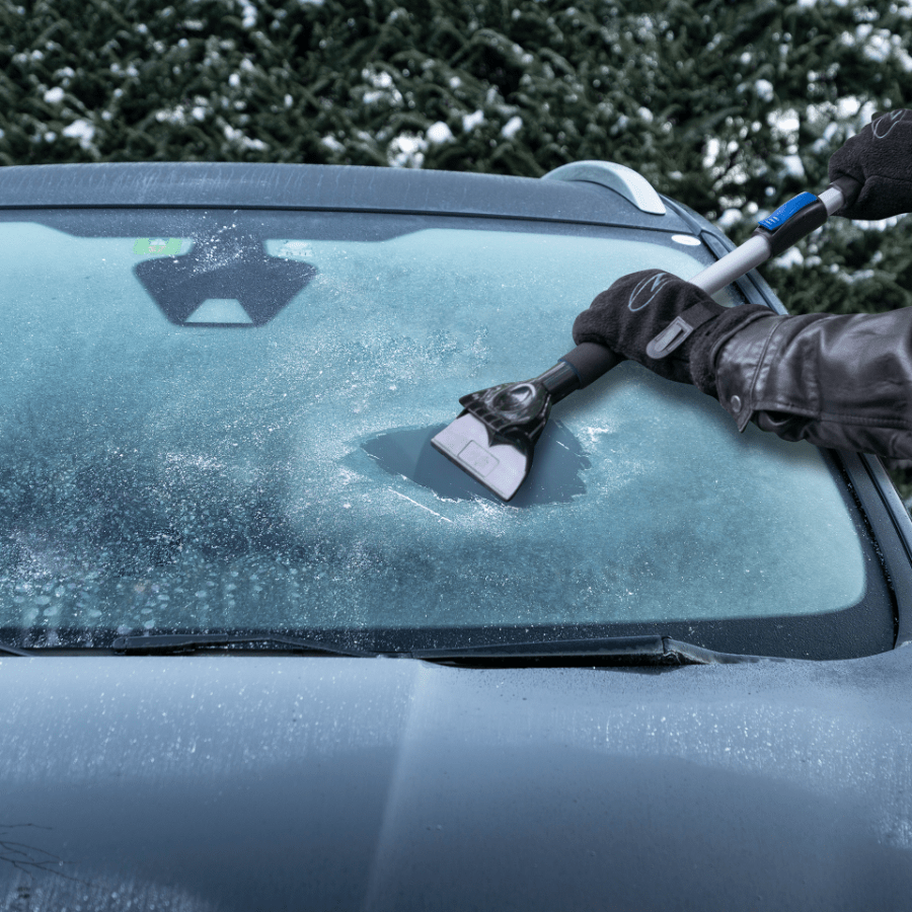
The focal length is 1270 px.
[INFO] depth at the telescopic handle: 1.43 m
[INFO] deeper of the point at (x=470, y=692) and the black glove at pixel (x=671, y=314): the black glove at pixel (x=671, y=314)
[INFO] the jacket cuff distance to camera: 1.28 m
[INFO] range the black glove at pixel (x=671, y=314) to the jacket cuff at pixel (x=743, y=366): 0.11 m
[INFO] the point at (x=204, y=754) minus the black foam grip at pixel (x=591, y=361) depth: -0.39 m
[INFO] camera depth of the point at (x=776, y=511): 1.19 m
